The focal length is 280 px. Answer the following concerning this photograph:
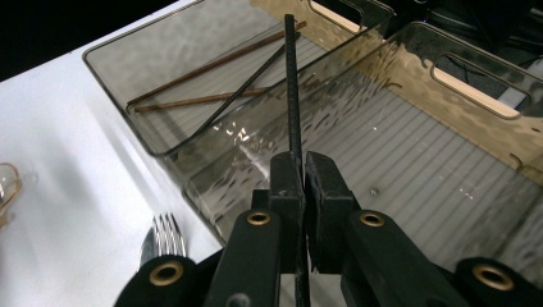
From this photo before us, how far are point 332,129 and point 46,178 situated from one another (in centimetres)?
29.2

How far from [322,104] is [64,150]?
272 millimetres

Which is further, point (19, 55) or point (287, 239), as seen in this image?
point (19, 55)

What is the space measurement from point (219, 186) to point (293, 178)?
138 mm

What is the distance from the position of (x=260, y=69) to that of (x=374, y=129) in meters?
0.150

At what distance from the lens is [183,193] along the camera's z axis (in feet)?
0.574

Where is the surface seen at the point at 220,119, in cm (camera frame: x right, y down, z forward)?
(-3.7, -2.5, 20.4)

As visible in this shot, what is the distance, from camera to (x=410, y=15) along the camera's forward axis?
4.476 ft

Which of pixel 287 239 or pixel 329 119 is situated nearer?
pixel 287 239

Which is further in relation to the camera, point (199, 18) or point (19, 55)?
point (19, 55)

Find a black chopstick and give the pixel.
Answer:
(292, 82)

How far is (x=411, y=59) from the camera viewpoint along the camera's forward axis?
281mm

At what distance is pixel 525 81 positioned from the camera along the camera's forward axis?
0.722 feet

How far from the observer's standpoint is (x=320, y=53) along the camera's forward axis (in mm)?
350

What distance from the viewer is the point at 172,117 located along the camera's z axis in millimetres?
307

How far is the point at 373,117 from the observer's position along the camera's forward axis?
29.3cm

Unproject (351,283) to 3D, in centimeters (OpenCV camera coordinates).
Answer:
(2.0, 3.3, 7.0)

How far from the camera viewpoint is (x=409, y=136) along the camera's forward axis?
0.909ft
